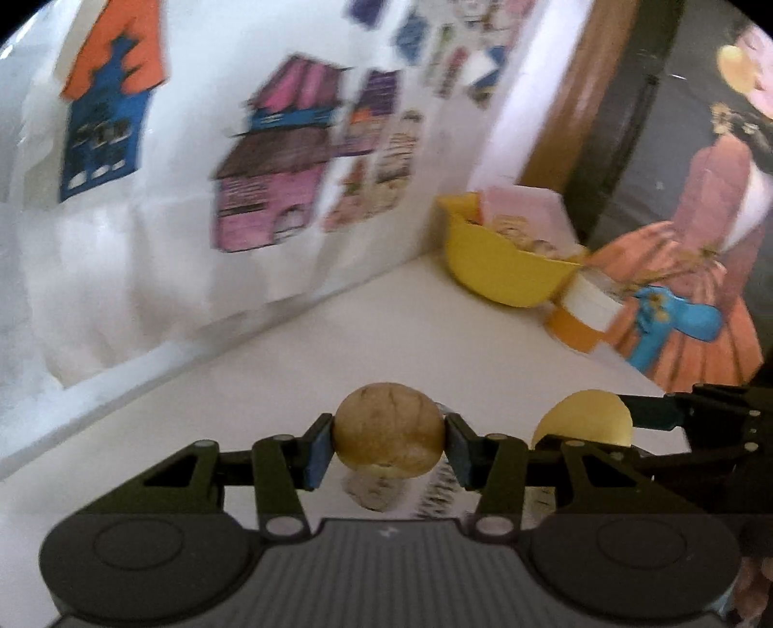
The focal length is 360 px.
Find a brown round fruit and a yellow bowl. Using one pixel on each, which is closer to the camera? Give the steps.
Brown round fruit: pixel (387, 428), depth ≈ 13.0 cm
Yellow bowl: pixel (484, 260), depth ≈ 40.7 cm
Comparison: 13.0 < 40.7
Closer to the camera: brown round fruit
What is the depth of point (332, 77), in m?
0.15
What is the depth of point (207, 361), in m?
0.21
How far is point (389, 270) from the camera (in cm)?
42.6
